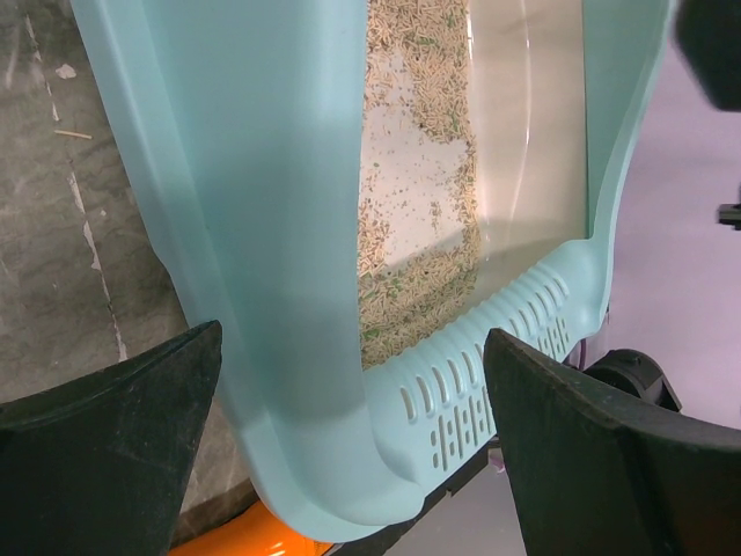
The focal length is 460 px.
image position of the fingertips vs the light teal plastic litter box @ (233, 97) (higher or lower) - Lower
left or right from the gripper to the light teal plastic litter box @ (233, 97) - Left
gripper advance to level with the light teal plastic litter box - 0.04m
